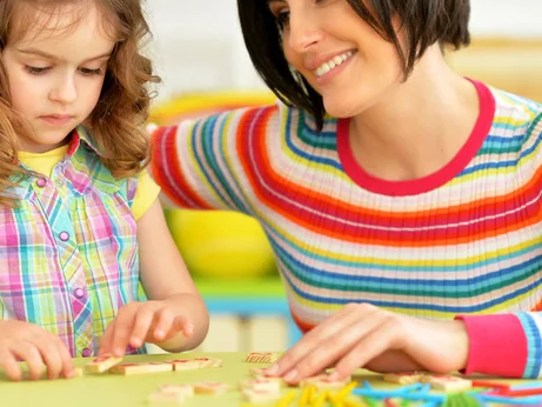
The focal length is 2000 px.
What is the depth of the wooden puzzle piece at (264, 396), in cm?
159.6
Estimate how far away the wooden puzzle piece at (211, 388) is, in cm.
161.7
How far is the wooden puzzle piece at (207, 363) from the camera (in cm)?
172.4
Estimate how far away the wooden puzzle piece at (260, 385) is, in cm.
161.2
